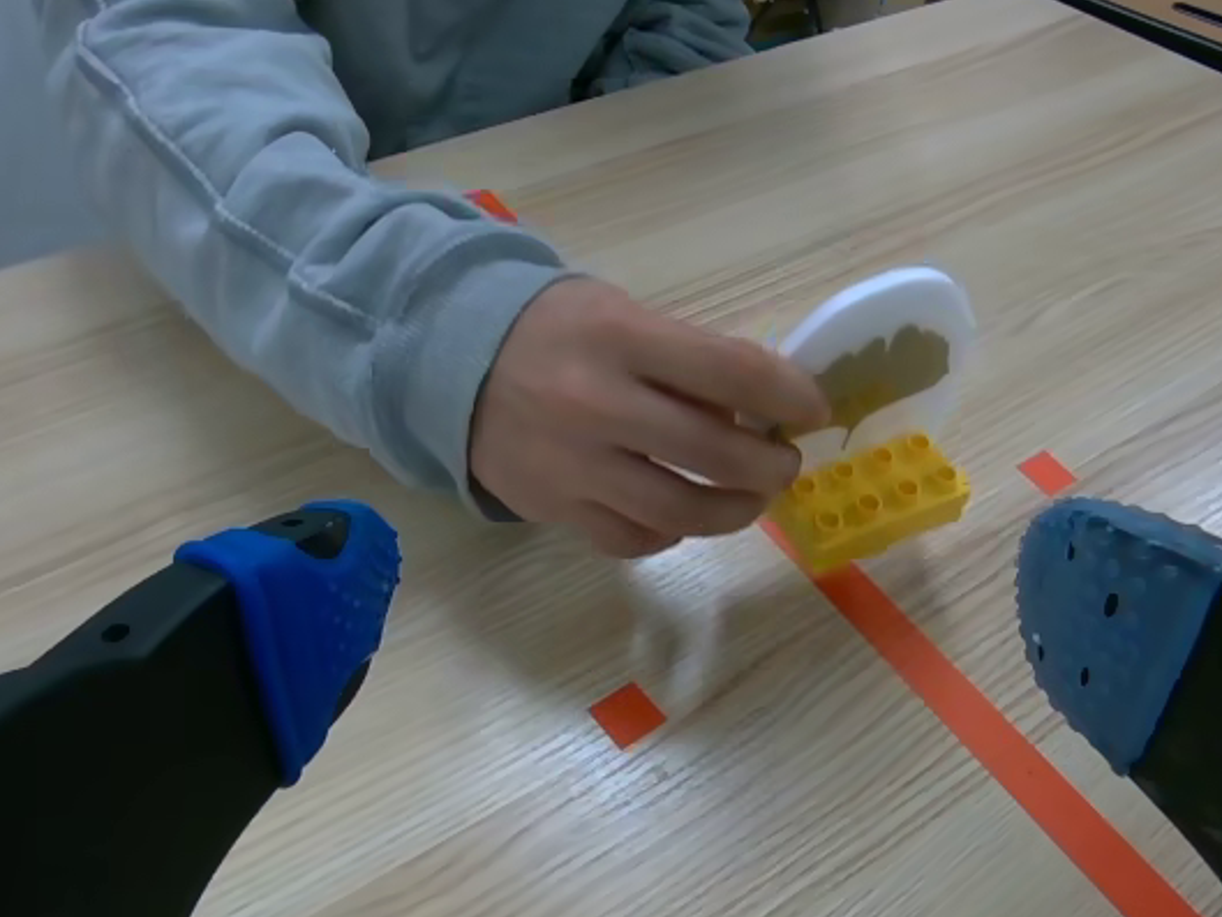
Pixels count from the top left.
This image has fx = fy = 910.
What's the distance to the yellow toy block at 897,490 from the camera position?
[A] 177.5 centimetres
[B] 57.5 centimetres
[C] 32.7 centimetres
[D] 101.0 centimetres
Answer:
C
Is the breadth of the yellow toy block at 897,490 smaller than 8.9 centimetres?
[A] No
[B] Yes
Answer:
B
